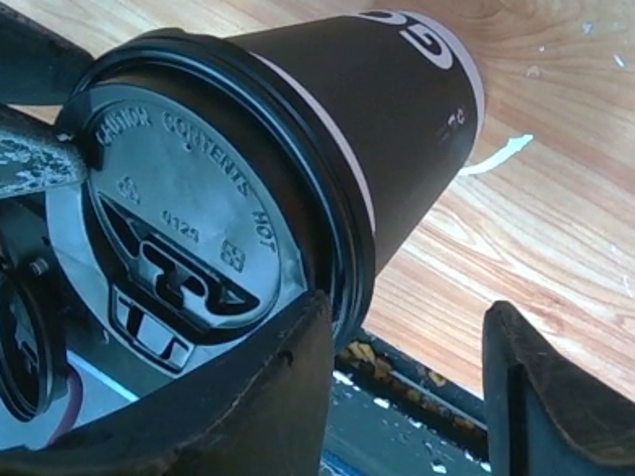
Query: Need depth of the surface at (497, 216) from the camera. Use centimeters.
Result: approximately 25.2 centimeters
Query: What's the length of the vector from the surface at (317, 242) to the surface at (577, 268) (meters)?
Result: approximately 0.132 meters
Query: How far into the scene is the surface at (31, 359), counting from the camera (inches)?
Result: approximately 17.7 inches
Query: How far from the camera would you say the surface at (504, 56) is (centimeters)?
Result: approximately 22.2 centimeters
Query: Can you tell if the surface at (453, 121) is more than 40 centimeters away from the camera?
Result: no
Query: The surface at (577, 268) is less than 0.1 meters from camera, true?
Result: no
